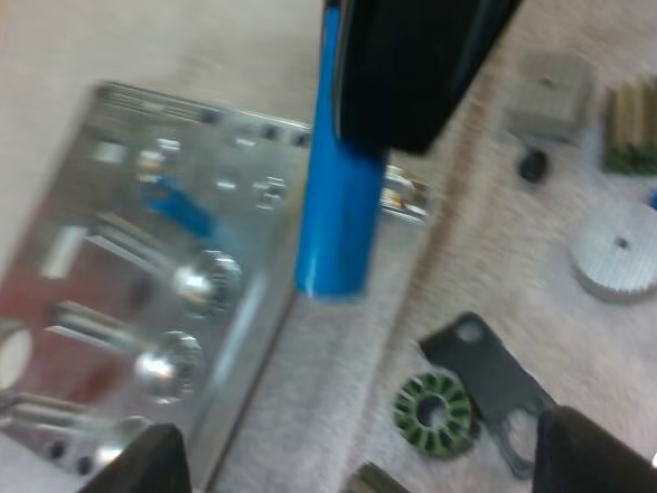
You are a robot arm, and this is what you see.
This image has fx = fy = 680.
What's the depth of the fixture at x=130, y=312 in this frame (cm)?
39.9 cm
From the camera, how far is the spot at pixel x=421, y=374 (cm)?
34.5 cm
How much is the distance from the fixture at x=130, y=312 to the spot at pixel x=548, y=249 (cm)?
24.2 cm
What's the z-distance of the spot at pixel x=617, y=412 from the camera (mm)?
341 mm
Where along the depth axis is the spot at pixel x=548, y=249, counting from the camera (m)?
0.379 m
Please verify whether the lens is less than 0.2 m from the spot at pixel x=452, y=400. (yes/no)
no
